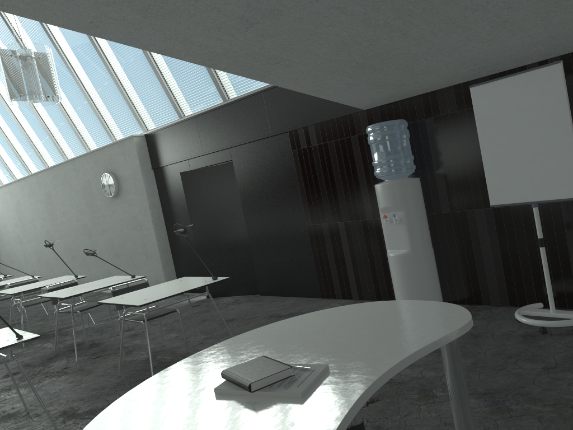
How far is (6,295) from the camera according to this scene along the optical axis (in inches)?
306

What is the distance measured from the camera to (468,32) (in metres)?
3.25

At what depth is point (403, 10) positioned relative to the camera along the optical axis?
2897 millimetres

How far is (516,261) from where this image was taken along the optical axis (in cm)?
423

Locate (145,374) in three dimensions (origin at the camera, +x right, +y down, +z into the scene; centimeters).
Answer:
(-119, 134, 417)

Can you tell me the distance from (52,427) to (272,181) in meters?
3.55

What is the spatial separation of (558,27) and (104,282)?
476 centimetres

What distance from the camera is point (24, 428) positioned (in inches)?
136

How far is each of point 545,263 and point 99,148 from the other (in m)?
7.05

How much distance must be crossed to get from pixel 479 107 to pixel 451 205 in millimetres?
1008

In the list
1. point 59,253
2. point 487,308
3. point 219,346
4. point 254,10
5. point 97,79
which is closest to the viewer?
point 219,346

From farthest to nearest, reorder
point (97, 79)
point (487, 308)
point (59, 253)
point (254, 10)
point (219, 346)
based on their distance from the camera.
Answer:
1. point (59, 253)
2. point (97, 79)
3. point (487, 308)
4. point (254, 10)
5. point (219, 346)

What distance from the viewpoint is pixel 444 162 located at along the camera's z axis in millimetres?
4503

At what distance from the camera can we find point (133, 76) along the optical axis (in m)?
7.18

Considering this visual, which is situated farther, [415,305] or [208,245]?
[208,245]

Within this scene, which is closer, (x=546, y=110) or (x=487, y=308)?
(x=546, y=110)

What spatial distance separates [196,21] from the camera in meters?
2.89

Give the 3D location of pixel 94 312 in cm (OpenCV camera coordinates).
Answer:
(-286, 145, 739)

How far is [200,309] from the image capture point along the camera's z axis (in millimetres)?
6328

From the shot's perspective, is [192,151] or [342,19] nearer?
[342,19]

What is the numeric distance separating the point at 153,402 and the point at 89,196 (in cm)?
807

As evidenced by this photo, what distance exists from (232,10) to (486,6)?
4.87 ft

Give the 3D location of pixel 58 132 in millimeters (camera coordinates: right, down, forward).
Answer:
(-4287, -1541, 9330)
